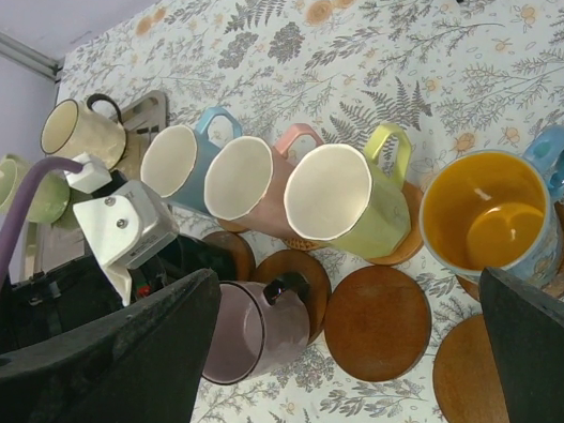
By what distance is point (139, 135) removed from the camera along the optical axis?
2.524 ft

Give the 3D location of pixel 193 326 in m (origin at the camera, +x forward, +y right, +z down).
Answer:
(0.132, -0.024, 0.032)

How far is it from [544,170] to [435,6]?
300mm

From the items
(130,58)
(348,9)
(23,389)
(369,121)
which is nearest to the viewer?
(23,389)

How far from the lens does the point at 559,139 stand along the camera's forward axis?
0.925 ft

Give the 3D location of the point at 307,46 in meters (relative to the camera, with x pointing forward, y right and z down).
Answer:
(0.606, 0.035, -0.214)

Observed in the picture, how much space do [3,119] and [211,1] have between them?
0.50 meters

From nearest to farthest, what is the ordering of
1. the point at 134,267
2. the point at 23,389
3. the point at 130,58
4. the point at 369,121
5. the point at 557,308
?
1. the point at 23,389
2. the point at 557,308
3. the point at 134,267
4. the point at 369,121
5. the point at 130,58

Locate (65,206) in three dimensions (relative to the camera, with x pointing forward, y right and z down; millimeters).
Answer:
(828, -354, -8)

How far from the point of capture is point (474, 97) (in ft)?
1.46

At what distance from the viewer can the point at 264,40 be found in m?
0.66

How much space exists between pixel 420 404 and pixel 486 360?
0.245 ft

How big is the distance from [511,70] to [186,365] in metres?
0.43

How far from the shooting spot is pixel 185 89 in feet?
2.41

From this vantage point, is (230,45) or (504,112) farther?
(230,45)

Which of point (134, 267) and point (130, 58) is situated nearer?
point (134, 267)

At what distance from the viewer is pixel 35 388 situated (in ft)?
0.23

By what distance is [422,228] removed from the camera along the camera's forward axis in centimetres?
30.5

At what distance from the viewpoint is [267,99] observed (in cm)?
62.3

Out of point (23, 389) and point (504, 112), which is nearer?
point (23, 389)

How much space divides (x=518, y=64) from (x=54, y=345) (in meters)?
0.46

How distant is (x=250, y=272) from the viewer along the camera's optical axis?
54.7 centimetres
